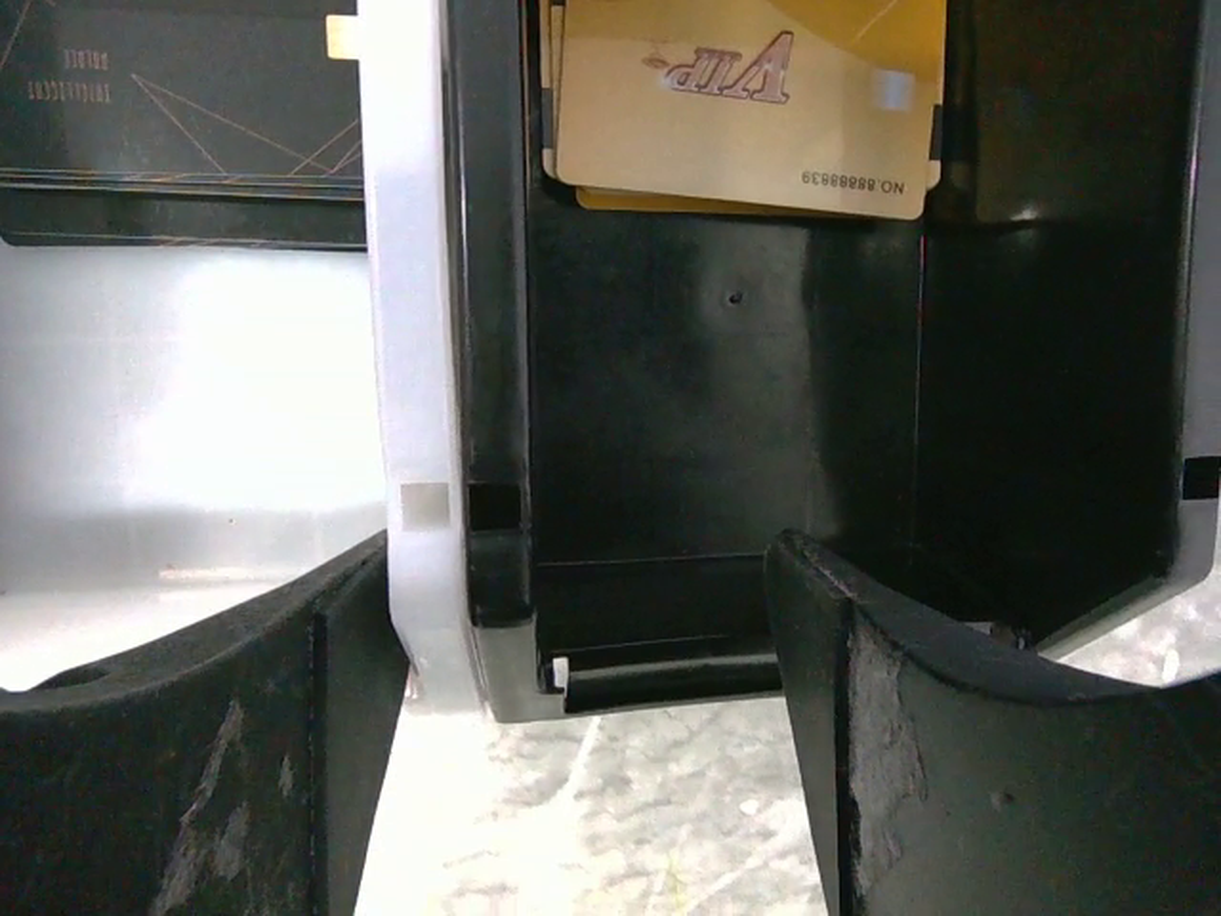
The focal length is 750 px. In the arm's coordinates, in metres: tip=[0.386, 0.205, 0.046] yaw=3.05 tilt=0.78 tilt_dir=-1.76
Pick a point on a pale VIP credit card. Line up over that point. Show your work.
Pale VIP credit card: at (794, 105)
Spot straight below the gripper: (597, 506)
Gap right in the image ≈ 0.042 m
Gap up in the image ≈ 0.091 m
Image right, in the arm's axes = (cos(yaw), sin(yaw)) = (cos(3.05), sin(3.05)) = (-0.996, 0.091)
Image up, in the arm's axes = (-sin(yaw), cos(yaw)) = (-0.091, -0.996)
Move = gap right × image right + gap up × image up = 0.042 × (-0.996, 0.091) + 0.091 × (-0.091, -0.996) = (-0.050, -0.087) m
Goal = tip + move = (0.386, 0.205) + (-0.050, -0.087) = (0.336, 0.118) m
Distance to move = √((-0.050)² + (-0.087)²) = 0.100 m
Lined up before moving (within 0.02 m)? 0.100 ≥ 0.02, so no
